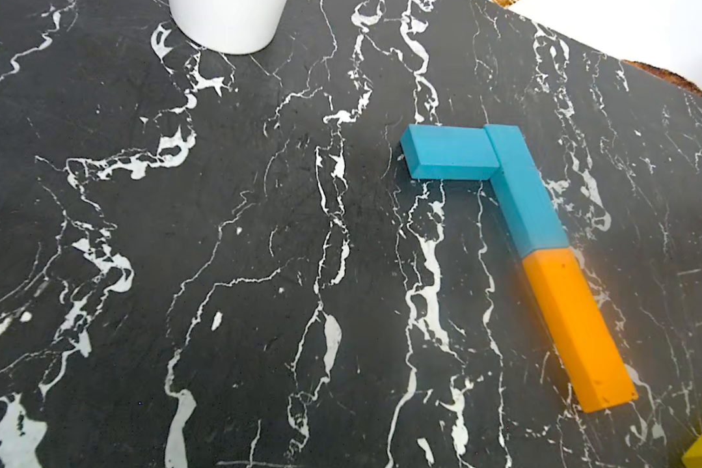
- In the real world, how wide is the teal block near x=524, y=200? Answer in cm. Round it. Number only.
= 3
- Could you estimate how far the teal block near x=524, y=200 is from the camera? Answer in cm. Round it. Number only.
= 27
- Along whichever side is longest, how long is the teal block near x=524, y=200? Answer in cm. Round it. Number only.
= 9
